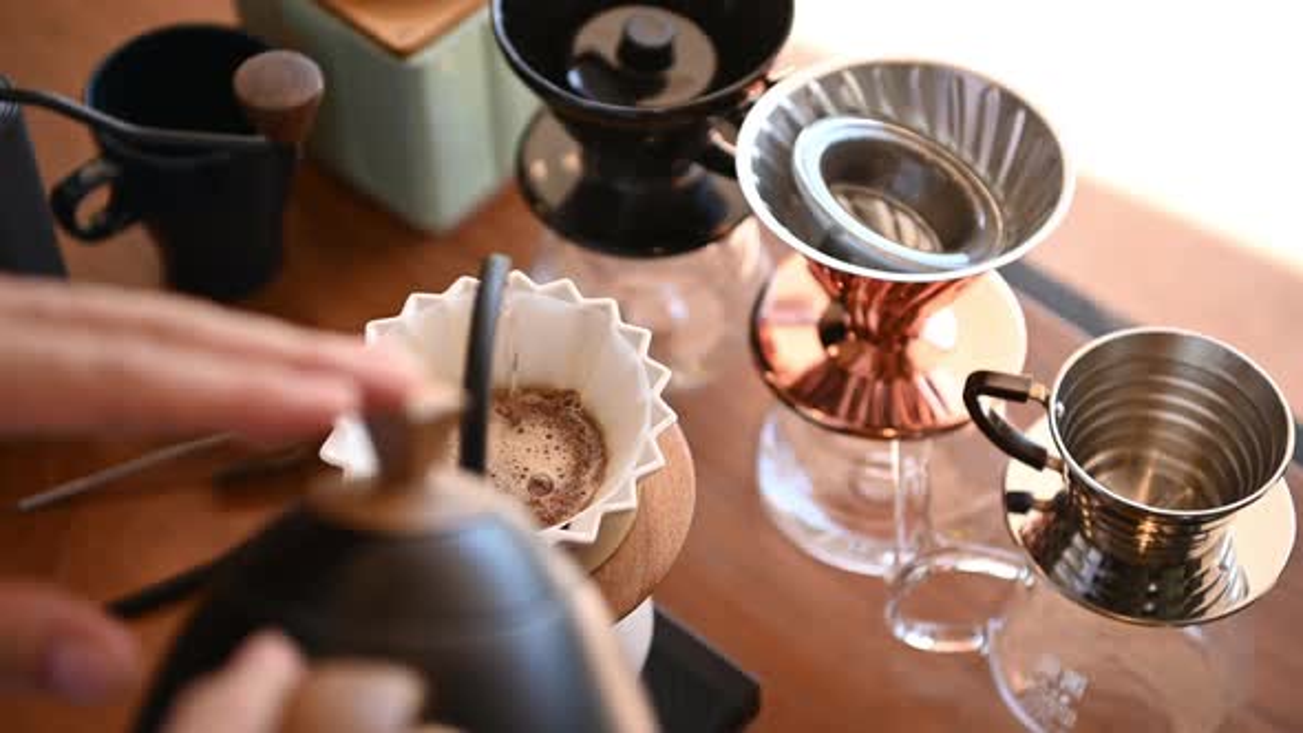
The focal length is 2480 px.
the black ceramic mug at (184,182), width
No need to be exact. Spell it out.
Ten centimetres.
Do you know how wide the white paper coffee filter at (542,360) is? No need to be exact. Spell it out.
Eleven centimetres.
